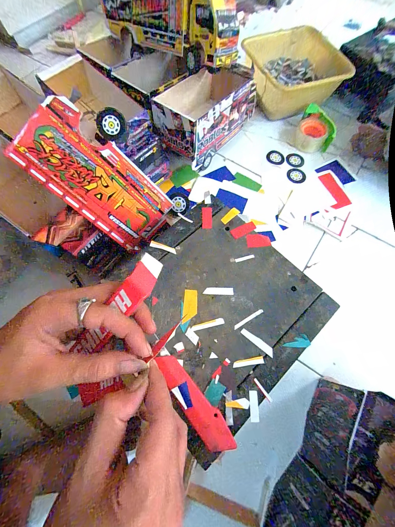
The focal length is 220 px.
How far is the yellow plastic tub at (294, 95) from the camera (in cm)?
71.9
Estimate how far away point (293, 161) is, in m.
0.683
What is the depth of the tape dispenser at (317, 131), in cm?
67.9
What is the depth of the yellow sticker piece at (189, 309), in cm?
32.0
